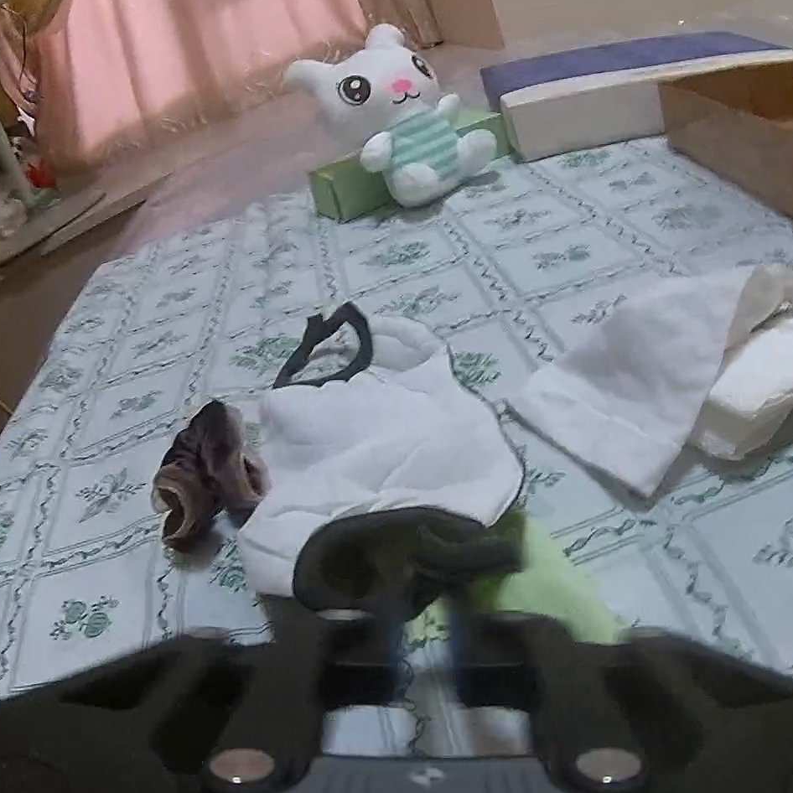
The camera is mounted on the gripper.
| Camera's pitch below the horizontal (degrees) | 35 |
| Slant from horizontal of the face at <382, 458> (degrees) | 20 |
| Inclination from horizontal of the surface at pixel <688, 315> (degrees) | 40 |
